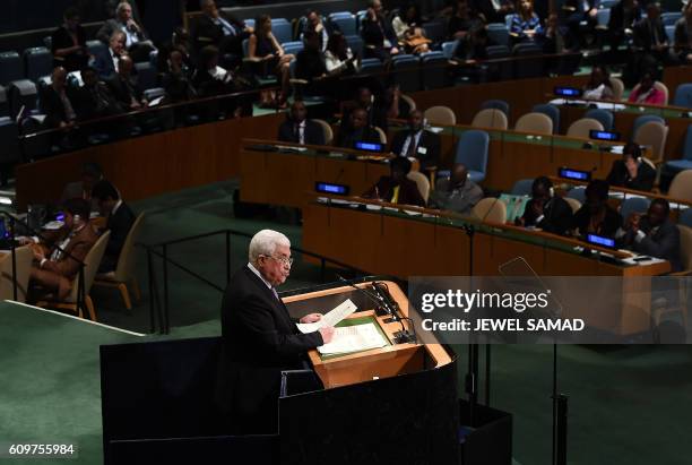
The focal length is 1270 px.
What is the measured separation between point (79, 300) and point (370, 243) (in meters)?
2.49

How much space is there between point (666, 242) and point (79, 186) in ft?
17.4

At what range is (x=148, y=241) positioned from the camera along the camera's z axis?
476 inches

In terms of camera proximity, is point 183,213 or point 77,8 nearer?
point 183,213

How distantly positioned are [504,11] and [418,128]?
807cm

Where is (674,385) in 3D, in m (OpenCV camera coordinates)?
(2.21, 1.03, 8.55)

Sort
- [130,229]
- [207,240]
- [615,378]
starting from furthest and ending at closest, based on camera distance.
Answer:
[207,240] → [130,229] → [615,378]

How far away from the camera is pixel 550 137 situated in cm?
1291

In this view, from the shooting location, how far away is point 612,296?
29.1 ft

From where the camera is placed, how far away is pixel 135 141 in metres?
13.4

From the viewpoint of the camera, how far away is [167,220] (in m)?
12.9

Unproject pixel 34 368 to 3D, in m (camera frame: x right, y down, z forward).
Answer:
(-1.91, 0.83, 7.80)

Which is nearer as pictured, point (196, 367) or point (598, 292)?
point (196, 367)

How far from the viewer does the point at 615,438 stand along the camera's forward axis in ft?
25.5

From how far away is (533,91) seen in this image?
56.0ft

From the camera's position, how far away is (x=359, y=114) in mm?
12961

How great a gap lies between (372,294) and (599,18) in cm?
1568

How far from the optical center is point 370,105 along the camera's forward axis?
45.8ft

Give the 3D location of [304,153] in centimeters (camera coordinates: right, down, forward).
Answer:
(-41, -78, 1259)

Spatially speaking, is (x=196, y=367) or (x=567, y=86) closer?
(x=196, y=367)

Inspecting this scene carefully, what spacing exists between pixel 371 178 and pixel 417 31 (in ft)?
23.7

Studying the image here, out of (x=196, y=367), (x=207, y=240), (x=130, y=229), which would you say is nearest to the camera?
(x=196, y=367)

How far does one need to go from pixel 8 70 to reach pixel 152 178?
2204mm
